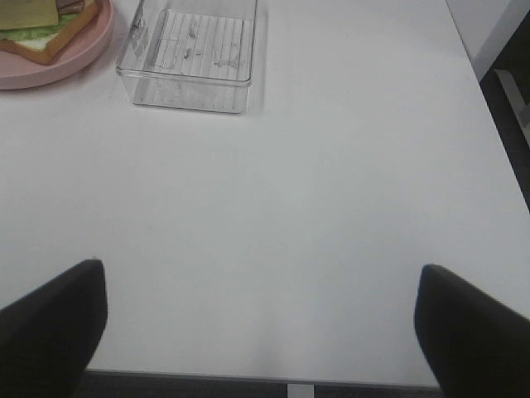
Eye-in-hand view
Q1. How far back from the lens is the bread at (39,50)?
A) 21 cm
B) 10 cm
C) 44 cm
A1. C

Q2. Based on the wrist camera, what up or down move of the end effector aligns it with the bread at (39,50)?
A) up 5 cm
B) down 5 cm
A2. A

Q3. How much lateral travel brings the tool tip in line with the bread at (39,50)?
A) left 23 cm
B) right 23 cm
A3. A

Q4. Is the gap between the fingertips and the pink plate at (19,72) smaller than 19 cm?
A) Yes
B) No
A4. B

